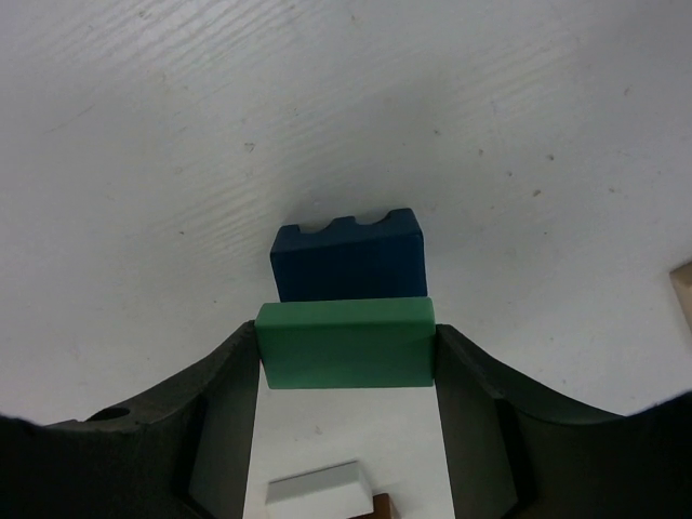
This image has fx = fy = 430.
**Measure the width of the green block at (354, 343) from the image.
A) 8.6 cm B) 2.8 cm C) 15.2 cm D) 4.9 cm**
B

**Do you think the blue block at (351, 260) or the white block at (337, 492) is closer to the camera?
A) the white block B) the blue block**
B

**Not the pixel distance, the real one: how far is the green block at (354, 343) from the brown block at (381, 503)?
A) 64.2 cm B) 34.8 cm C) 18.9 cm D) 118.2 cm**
C

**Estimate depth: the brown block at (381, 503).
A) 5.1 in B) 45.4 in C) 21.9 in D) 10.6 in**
D

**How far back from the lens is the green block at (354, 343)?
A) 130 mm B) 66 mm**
A

